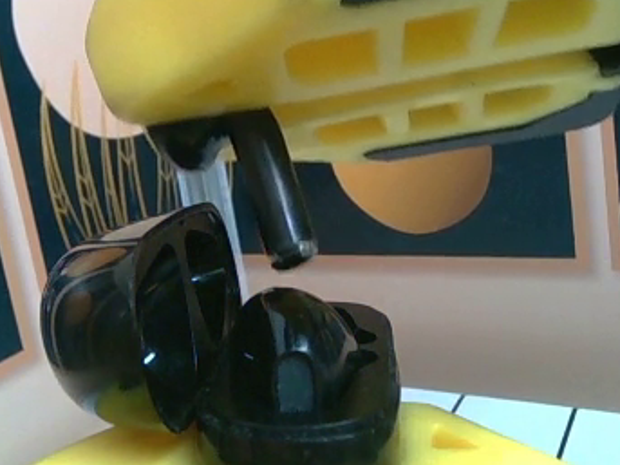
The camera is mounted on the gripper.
Is there a black earbud in view? Answer yes or no. Yes.
Which would the camera see as farther away: point (525,239) or point (356,82)? point (525,239)
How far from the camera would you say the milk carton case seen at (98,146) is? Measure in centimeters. No milk carton case in this image.
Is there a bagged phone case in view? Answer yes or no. No.
Give a pixel on a black charging case, and its distance along the optical axis in centimeters. (297,375), 6.7 cm
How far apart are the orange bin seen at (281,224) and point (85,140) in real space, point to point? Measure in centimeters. Orange bin not found.
How much distance separates the camera from point (239,26)? Measure in centimeters. 6.9
